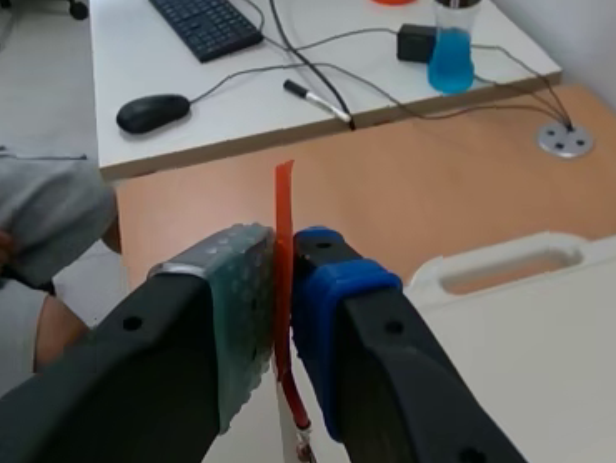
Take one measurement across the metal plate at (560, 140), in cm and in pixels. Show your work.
Physical span ≈ 7.3 cm
Opposite edges: (538, 135), (593, 147)
Span in pixels = sqrt((593 - 538)^2 + (147 - 135)^2) = 56 px
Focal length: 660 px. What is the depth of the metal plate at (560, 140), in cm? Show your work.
Depth = focal length * physical span / span in pixels = 660 * 7.3 / 56 = 86.0 cm
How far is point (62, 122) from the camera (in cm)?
213.5
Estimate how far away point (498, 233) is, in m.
0.76
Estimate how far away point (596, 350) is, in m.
0.40
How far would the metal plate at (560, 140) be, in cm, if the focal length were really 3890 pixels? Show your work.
Depth = focal length * physical span / span in pixels = 3890 * 7.3 / 56 = 507.1 cm
